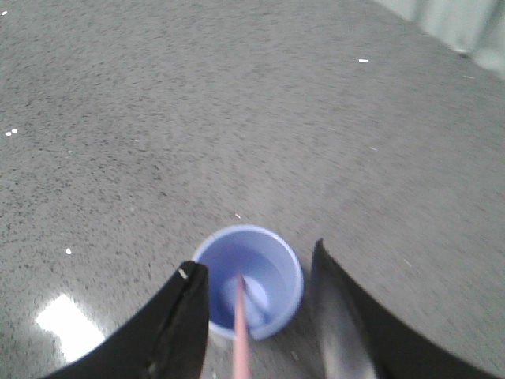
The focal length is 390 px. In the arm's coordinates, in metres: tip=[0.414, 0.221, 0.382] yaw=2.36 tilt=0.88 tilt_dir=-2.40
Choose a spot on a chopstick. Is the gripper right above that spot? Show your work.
Chopstick: pixel (241, 324)
Spot straight below the gripper: (248, 338)
Error right in the image ~ -0.004 m
Error up in the image ~ 0.011 m
Image right, in the arm's axes = (cos(yaw), sin(yaw)) = (cos(2.36), sin(2.36)) = (-0.710, 0.704)
Image up, in the arm's axes = (-sin(yaw), cos(yaw)) = (-0.704, -0.710)
Move = error right * image right + error up * image up = -0.004 * (-0.710, 0.704) + 0.011 * (-0.704, -0.710) = (-0.005, -0.011) m
New position = tip + move = (0.414, 0.221) + (-0.005, -0.011) = (0.409, 0.210) m
Length of the move = sqrt((-0.005)**2 + (-0.011)**2) = 0.012 m
Lined up (within 0.02 m)? 0.012 < 0.02, so yes
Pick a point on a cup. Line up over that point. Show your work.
Cup: pixel (278, 251)
Spot straight below the gripper: (248, 338)
Error right in the image ~ 0.024 m
Error up in the image ~ 0.068 m
Image right, in the arm's axes = (cos(yaw), sin(yaw)) = (cos(2.36), sin(2.36)) = (-0.710, 0.704)
Image up, in the arm's axes = (-sin(yaw), cos(yaw)) = (-0.704, -0.710)
Move = error right * image right + error up * image up = 0.024 * (-0.710, 0.704) + 0.068 * (-0.704, -0.710) = (-0.065, -0.031) m
New position = tip + move = (0.414, 0.221) + (-0.065, -0.031) = (0.349, 0.190) m
Length of the move = sqrt((-0.065)**2 + (-0.031)**2) = 0.072 m
Lined up before the move (within 0.02 m)? 0.072 >= 0.02, so no
